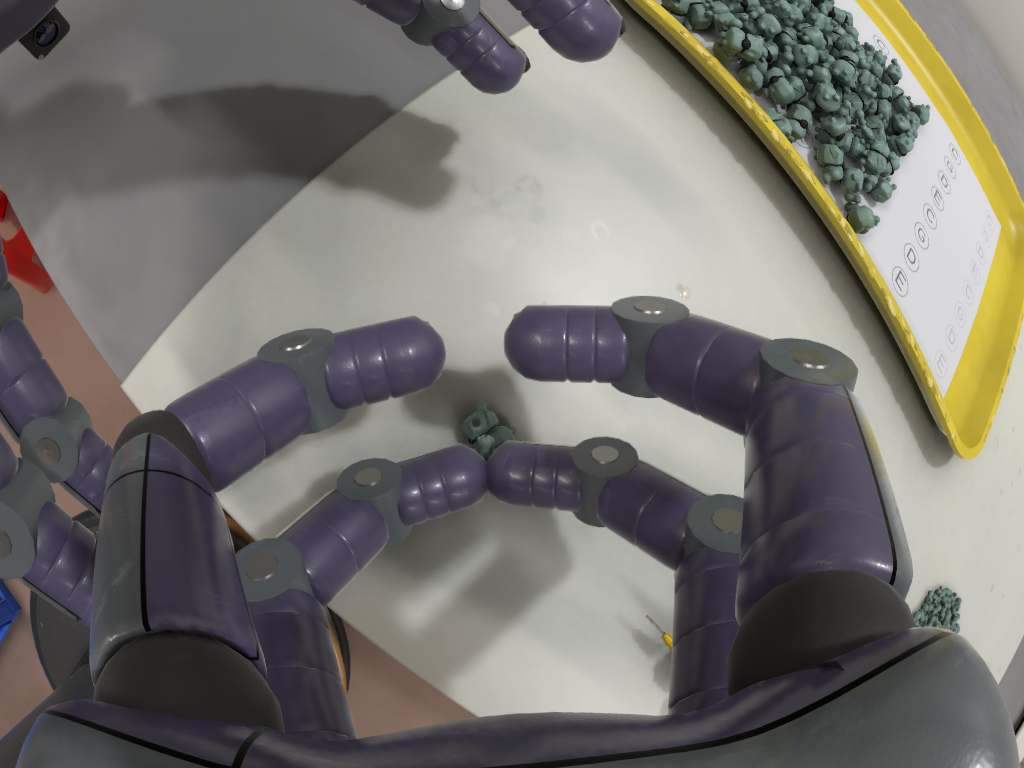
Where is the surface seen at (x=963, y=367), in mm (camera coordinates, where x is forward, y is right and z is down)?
(240, 307, -11)

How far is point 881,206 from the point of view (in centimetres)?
22.5

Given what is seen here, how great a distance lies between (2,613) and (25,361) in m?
1.287

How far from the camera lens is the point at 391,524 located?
0.133 metres

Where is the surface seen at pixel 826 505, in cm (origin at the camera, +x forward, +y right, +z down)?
(5.1, 3.8, 1.5)

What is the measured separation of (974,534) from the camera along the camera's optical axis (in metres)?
0.250

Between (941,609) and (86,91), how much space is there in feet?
1.946

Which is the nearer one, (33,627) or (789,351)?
(789,351)

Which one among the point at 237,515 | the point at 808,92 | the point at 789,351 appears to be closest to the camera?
the point at 789,351

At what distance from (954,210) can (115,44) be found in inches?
20.89

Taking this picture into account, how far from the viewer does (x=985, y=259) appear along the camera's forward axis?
0.835 feet

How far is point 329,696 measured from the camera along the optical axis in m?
0.078

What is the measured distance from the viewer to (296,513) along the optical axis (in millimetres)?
167

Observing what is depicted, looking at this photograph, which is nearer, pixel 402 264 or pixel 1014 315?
pixel 402 264

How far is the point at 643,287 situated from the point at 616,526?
0.106 meters

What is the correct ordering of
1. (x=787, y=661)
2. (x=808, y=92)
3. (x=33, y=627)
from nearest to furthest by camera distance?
(x=787, y=661), (x=808, y=92), (x=33, y=627)

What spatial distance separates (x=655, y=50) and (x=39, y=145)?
30.9 centimetres

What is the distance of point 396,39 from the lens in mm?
179

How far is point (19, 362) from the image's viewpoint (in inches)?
3.28

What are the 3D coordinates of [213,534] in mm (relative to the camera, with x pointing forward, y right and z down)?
(60, -43, 21)

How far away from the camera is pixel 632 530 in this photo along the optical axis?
12.3 cm

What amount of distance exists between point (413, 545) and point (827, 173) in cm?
26.0

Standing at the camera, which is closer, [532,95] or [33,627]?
[532,95]
